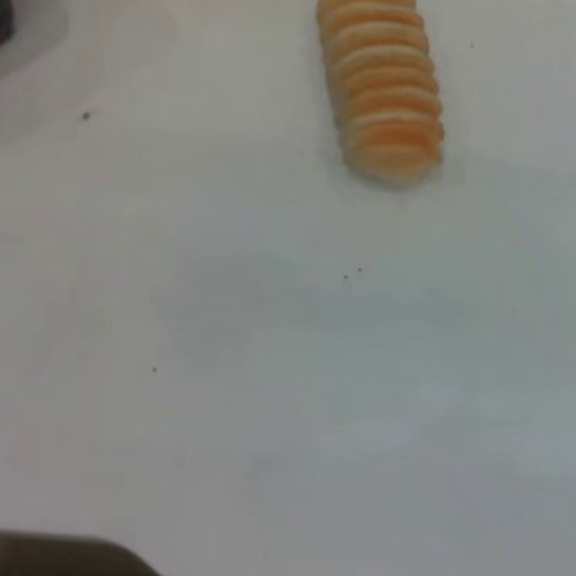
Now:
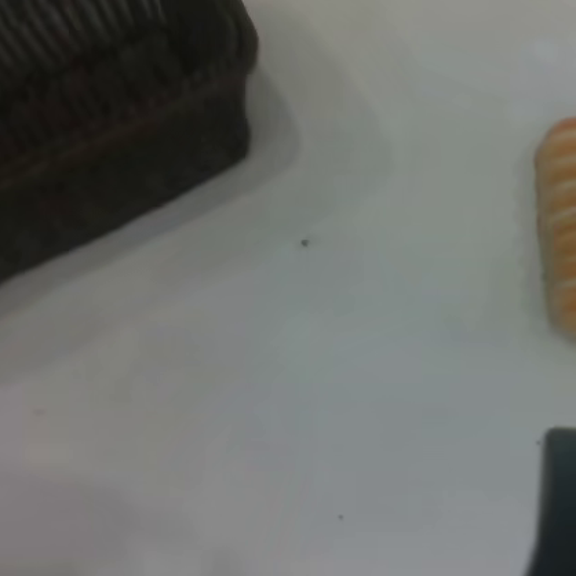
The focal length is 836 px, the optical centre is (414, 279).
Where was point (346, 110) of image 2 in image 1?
out of view
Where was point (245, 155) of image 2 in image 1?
[11, 32]
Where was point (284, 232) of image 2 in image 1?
[62, 105]
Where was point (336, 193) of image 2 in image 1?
[115, 63]
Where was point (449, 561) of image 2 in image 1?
[269, 394]
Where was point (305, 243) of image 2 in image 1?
[86, 116]
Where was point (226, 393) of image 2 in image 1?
[15, 269]
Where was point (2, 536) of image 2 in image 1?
out of view
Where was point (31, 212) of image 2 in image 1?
out of view
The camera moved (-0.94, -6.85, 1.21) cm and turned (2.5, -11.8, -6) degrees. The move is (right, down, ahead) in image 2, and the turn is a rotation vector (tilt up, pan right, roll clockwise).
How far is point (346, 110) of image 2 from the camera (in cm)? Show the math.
Match in image 1: out of view, so can't triangulate
Estimated depth: about 58.2 cm
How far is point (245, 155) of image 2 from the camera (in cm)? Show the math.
Match in image 1: (11, 32)
Lens distortion: small
With the camera's turn undone = (11, 32) rotated by (-2.5, 11.8, 6) degrees = (233, 58)
Disparity in y = 58 - 155 = -97 px
Pixels from centre = 58 - 279 = -221 px
Depth = (focal length * move down - pixels from centre * move ahead) / disparity = (836 * (-6.85) - (-221) * 1.21) / (-97) = (-5726.6 - (-267.41)) / (-97) = -5459.19 / (-97) = 56.3 cm
